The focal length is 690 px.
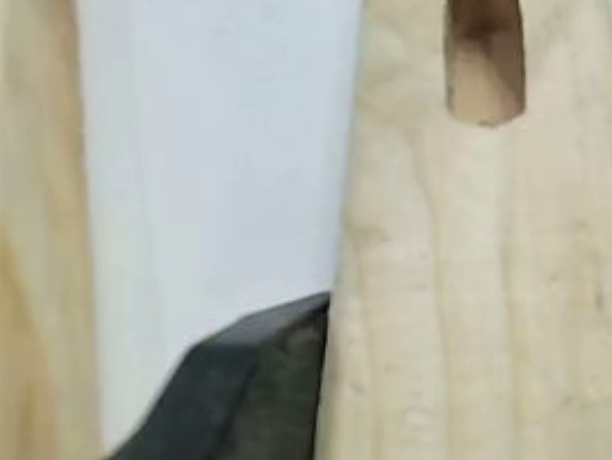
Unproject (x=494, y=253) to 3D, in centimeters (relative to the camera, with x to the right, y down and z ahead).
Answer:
(2.3, 0.3, 8.3)

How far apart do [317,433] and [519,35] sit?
0.065m

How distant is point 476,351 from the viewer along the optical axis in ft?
0.255

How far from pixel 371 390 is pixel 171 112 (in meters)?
0.082

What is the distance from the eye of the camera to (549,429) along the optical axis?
71 mm

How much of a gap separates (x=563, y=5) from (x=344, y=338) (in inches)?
2.33

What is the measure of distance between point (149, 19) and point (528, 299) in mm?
112

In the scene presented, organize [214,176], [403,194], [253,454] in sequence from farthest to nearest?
[214,176]
[403,194]
[253,454]

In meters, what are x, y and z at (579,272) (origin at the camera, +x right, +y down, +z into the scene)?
(0.033, 0.005, 0.079)

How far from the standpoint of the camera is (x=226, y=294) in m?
0.119

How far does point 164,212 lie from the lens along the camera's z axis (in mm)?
130

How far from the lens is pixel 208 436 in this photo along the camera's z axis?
63mm

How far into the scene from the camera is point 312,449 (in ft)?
0.258

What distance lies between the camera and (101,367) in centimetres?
11.8

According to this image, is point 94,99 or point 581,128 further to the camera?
point 94,99

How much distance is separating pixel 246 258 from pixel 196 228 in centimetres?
1.1

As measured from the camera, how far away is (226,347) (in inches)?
2.92

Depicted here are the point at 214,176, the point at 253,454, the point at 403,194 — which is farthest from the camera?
the point at 214,176

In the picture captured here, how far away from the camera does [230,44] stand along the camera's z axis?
14.9 centimetres

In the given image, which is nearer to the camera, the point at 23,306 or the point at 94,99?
the point at 23,306

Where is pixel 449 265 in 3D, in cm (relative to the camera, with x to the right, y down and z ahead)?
(1.8, 0.4, 8.4)
